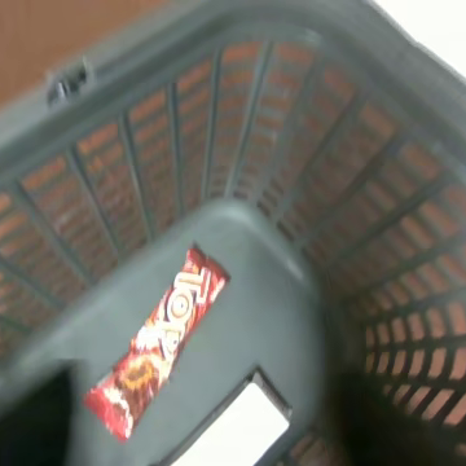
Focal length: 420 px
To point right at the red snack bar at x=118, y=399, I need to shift 7.8 centimeters left and 23.5 centimeters down.
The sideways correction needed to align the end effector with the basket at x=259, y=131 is 4.6 centimeters right.
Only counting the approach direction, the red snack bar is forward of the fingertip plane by 20.8 centimeters.
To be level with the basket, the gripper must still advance 27.5 centimeters.
